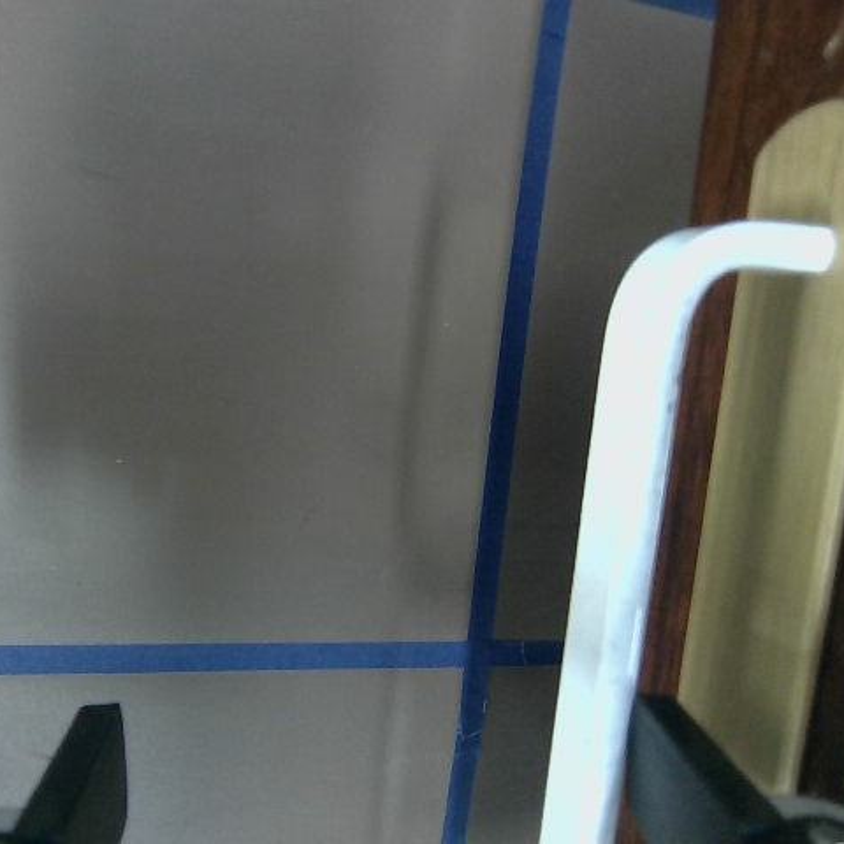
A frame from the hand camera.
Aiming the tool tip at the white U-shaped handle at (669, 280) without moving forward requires 4.5 cm right and 8.3 cm up.
